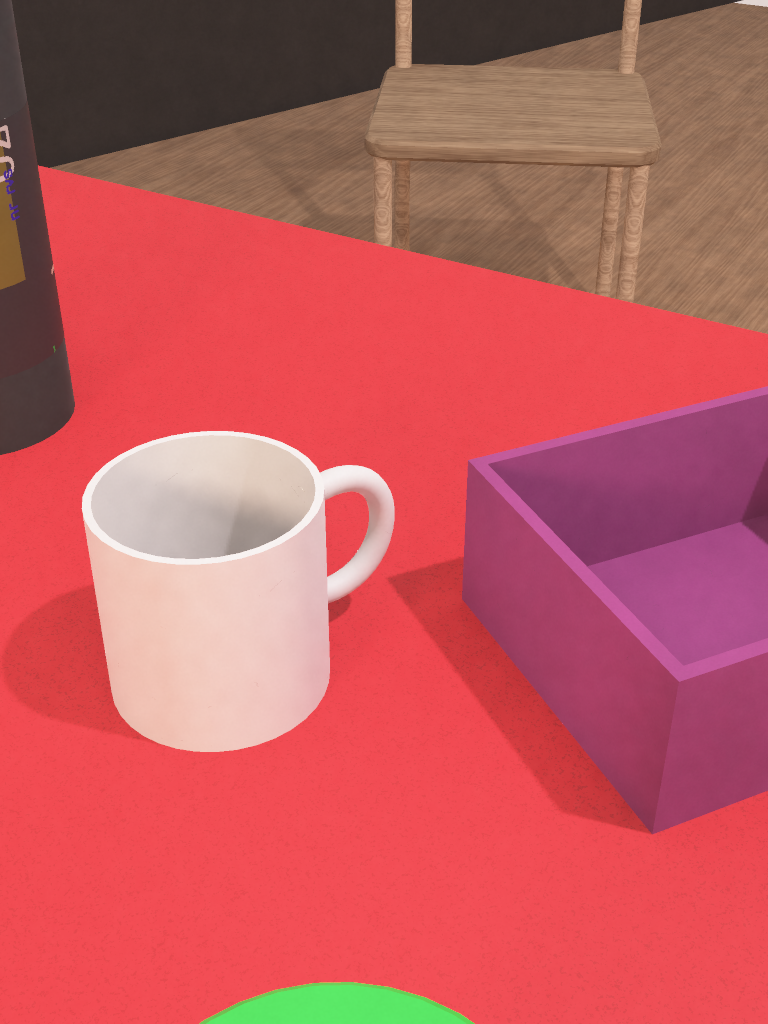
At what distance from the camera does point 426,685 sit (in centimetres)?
47.8

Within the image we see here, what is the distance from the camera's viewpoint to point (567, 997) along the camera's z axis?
1.207 ft

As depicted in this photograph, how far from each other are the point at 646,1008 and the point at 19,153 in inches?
16.76

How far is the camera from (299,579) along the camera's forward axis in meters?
0.427

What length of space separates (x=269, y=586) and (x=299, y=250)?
0.444 meters

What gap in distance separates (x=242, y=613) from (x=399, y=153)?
5.133 ft

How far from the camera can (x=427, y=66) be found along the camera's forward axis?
2.194 m

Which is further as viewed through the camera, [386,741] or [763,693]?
[386,741]

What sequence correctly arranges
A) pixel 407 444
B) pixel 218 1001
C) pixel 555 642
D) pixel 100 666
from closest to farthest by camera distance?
pixel 218 1001 < pixel 555 642 < pixel 100 666 < pixel 407 444

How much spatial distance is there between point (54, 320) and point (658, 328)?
0.334 meters

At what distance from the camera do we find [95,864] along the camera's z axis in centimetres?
40.8

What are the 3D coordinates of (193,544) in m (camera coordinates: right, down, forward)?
(-0.074, 0.013, 0.493)

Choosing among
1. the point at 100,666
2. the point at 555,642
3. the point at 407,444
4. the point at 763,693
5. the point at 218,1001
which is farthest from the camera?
the point at 407,444

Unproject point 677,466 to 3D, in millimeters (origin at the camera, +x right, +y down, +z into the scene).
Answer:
(121, -19, 525)

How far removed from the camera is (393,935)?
15.18 inches

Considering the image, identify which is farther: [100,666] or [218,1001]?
[100,666]

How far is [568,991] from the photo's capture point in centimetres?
37.0

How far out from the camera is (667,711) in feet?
1.281

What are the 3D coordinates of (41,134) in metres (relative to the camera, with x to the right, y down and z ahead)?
(-0.824, -0.908, 3.064)

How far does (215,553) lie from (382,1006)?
0.300m

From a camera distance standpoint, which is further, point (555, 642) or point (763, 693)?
point (555, 642)

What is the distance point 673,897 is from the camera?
0.397m

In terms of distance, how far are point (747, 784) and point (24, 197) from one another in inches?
15.36
